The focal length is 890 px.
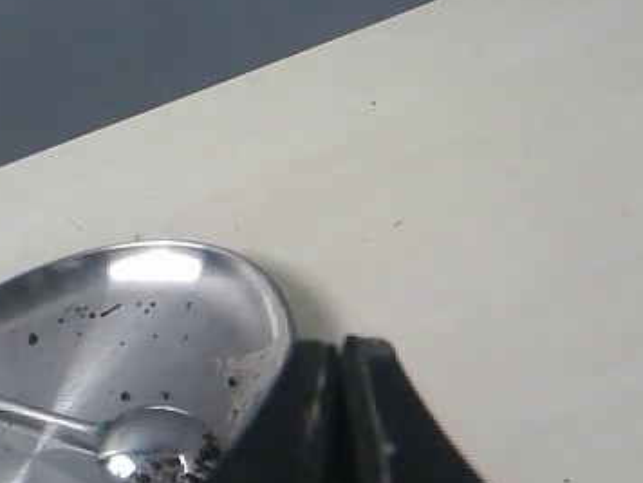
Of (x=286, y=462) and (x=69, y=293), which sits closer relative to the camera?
(x=286, y=462)

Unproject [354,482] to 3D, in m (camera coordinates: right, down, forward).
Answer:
(0.003, 0.024, 0.091)

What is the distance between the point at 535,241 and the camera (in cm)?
43.6

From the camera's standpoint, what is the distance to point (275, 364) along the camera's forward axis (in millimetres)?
407

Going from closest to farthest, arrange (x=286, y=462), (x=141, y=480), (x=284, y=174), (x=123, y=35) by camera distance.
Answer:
(x=286, y=462), (x=141, y=480), (x=284, y=174), (x=123, y=35)

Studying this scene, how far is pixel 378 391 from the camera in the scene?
0.101 m

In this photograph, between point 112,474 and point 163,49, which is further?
point 163,49

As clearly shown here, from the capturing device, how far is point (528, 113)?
0.530 metres

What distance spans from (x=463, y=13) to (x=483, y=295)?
32.2 cm

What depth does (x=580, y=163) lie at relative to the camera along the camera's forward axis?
0.474m

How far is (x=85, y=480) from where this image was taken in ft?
1.310

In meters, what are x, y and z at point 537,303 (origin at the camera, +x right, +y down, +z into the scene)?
(0.098, 0.028, 0.405)

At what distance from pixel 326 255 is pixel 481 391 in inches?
5.34

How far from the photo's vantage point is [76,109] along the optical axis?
3.067ft

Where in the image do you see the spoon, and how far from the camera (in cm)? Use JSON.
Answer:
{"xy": [112, 442], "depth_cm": 39.5}

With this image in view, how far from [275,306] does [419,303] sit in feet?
0.229

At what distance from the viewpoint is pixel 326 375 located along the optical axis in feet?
0.342

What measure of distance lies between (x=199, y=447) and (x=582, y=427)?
0.507 ft
